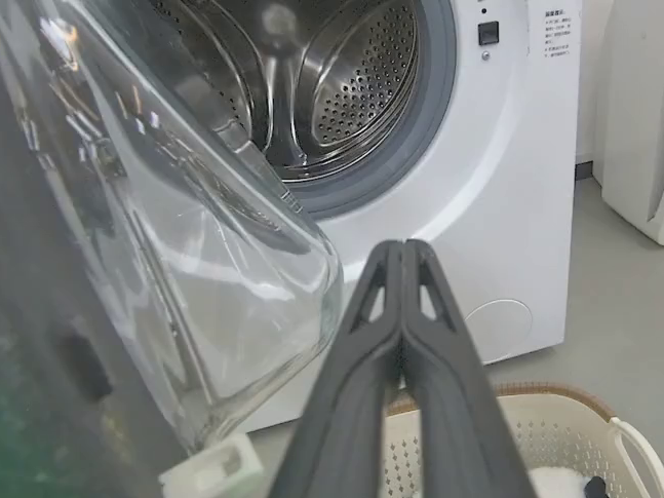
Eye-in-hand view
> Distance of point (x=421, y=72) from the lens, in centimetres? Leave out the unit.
51.3
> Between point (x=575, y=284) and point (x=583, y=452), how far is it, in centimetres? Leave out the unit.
42.9
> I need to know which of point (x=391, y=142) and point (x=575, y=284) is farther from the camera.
point (x=575, y=284)
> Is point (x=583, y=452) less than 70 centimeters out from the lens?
yes
